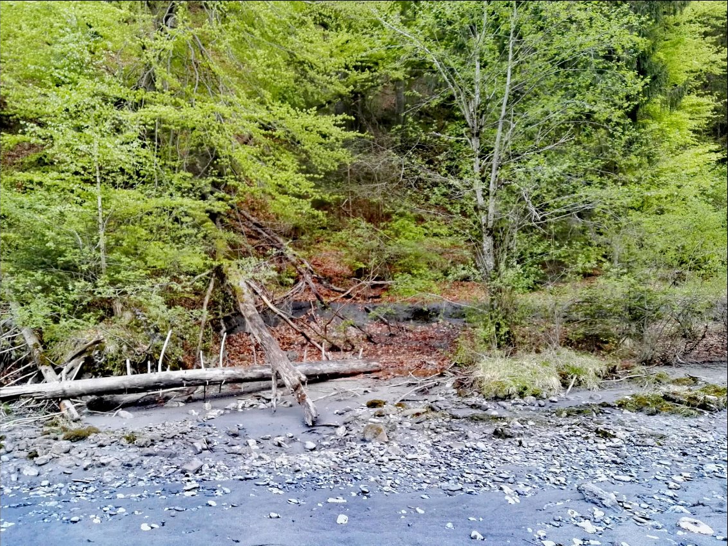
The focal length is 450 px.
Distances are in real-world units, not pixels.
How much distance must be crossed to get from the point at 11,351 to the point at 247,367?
12.2 ft

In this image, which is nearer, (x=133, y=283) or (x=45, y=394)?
(x=45, y=394)

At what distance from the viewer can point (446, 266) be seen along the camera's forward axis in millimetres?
8415

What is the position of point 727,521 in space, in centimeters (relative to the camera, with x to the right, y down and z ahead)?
(300, 205, 372)

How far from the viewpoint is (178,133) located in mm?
9162

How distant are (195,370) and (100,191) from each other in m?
3.41

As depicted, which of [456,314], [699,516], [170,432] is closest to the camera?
[699,516]

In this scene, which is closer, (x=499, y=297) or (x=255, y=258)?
(x=499, y=297)

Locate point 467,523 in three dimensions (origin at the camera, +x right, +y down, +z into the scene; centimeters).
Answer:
(87, 211, 379)

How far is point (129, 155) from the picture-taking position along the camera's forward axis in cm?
763

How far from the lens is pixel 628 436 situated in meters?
5.33

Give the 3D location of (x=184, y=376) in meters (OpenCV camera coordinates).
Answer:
(-2.70, 1.56, 6.80)

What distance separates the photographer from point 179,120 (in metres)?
8.52

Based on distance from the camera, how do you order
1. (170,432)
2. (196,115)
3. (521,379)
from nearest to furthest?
(170,432) → (521,379) → (196,115)

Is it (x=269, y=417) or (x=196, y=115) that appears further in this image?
(x=196, y=115)

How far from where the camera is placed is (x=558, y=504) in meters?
4.02

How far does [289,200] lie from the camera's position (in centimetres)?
962

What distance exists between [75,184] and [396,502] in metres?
6.91

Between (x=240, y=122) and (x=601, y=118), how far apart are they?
20.4 ft

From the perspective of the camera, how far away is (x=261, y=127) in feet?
31.2

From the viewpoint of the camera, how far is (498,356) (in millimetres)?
7529

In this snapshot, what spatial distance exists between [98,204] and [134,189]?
25.0 inches

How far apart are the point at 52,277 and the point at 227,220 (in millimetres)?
3784
